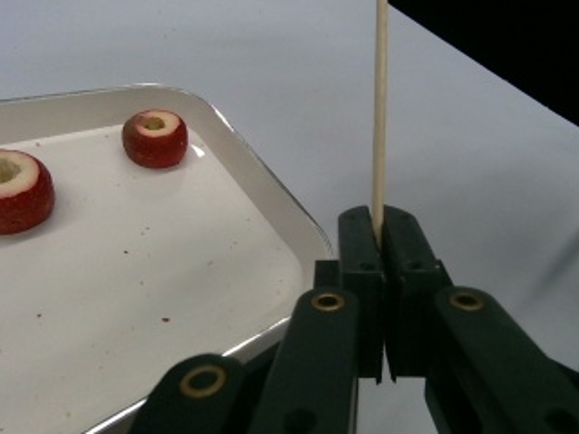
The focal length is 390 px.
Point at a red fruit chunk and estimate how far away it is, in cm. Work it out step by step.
Location: (0, 183)
Edge pixels: (1, 150), (1, 234)
Apparent size = 234 - 150 = 84 px
Physical size ~ 3.2 cm
Distance = focal length * physical size / apparent size = 390 * 3.2 / 84 = 14.9 cm
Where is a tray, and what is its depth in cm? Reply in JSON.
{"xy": [161, 270], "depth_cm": 15.4}
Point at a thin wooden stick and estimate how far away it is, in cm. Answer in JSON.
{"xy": [379, 214], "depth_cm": 9.5}
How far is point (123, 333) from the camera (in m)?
0.134
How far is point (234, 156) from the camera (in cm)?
19.8
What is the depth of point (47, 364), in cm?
12.2
